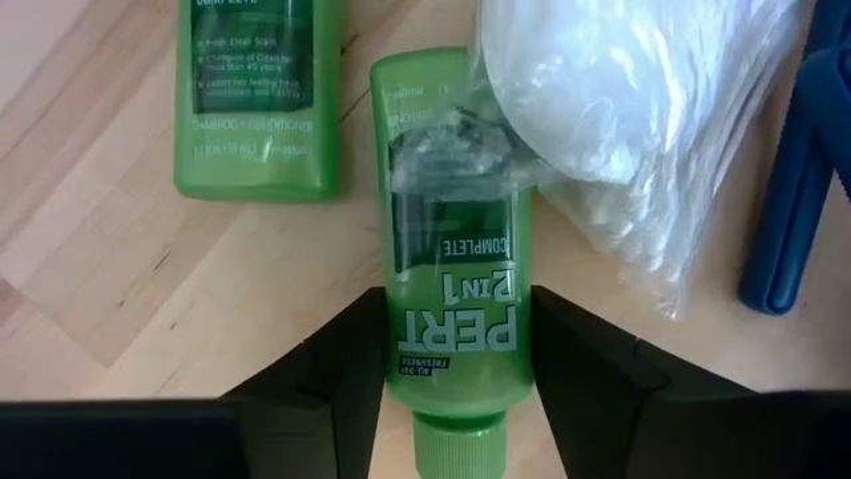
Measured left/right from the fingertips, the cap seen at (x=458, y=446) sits 0.3 cm left.
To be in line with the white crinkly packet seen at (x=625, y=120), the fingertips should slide 2.7 cm right.
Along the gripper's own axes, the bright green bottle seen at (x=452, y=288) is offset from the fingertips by 0.5 cm left, 1.6 cm up and 1.8 cm back.
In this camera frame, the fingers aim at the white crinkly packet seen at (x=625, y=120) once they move up.
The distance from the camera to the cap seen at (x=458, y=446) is 9.3 cm.
